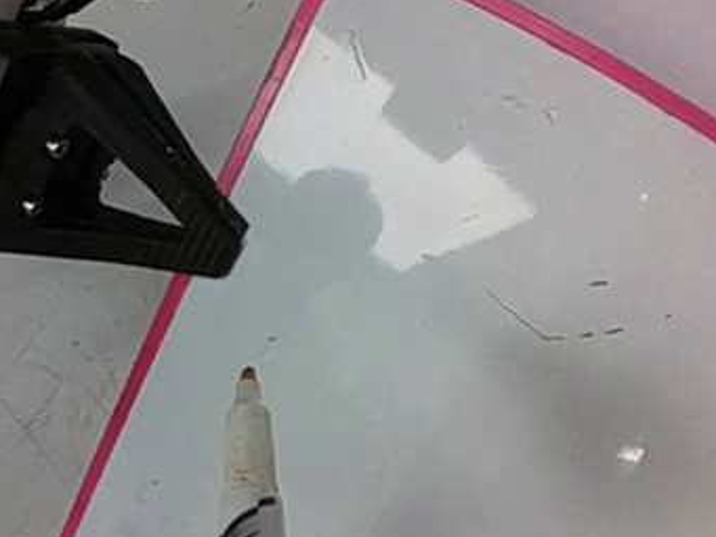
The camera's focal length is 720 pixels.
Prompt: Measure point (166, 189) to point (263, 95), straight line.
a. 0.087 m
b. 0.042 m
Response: b.

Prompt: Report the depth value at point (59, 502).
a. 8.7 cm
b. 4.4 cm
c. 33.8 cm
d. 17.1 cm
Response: c.

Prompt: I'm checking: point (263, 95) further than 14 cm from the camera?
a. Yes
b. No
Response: a.

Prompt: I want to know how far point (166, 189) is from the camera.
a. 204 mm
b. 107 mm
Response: a.

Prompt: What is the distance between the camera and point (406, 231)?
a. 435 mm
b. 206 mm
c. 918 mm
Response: b.

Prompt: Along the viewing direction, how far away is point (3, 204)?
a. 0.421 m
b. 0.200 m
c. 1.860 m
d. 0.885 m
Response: b.

